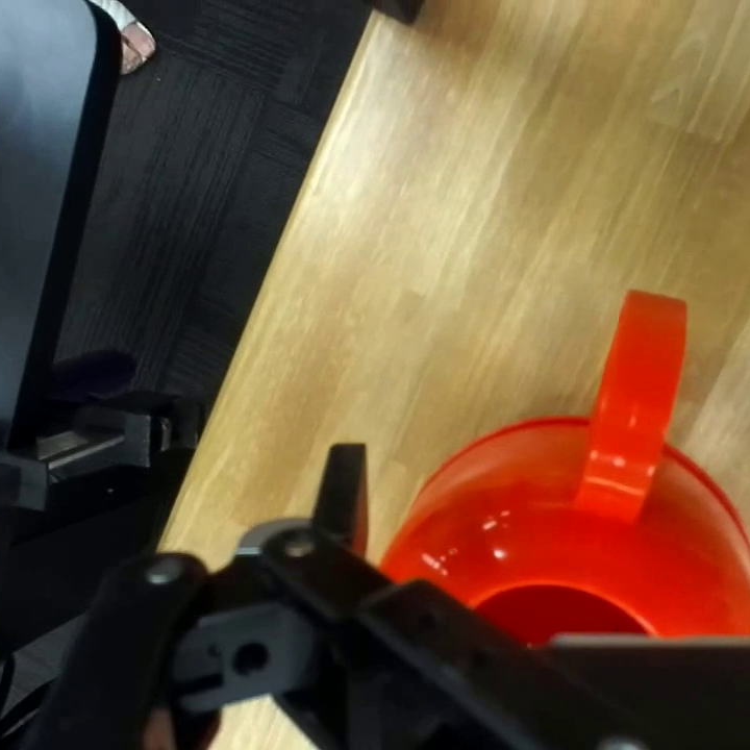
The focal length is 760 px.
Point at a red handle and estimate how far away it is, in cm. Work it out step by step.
Location: (641, 376)
Opposite edges: (597, 398), (670, 414)
Apparent span = sqrt((670 - 597)**2 + (414 - 398)**2) = 75 px
Real span ~ 1.4 cm
Distance = focal length * real span / apparent span = 760 * 1.4 / 75 = 14.2 cm
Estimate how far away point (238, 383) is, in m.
0.264
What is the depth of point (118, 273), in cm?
106.1
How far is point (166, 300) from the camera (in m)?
1.049
